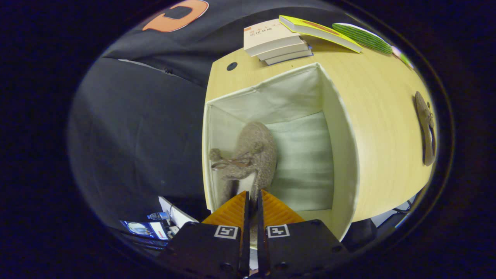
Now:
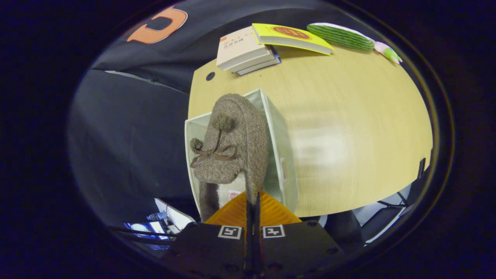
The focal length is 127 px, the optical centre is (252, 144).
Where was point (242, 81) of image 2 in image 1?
[270, 70]
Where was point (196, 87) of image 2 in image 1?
[214, 78]
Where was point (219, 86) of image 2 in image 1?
[242, 76]
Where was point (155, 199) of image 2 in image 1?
[160, 197]
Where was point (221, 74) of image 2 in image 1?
[244, 64]
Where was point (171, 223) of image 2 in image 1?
[174, 224]
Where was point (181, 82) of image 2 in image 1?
[197, 74]
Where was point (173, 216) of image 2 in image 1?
[176, 216]
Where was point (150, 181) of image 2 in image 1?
[155, 178]
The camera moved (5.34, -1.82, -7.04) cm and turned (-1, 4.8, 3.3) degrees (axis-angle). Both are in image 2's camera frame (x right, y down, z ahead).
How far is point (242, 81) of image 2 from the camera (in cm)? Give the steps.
Same point in image 1: (270, 70)
Lens distortion: too large to triangulate
Estimated depth ~ 42.6 cm
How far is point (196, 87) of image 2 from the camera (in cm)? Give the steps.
Same point in image 1: (214, 78)
Lens distortion: too large to triangulate
Estimated depth ~ 55.7 cm
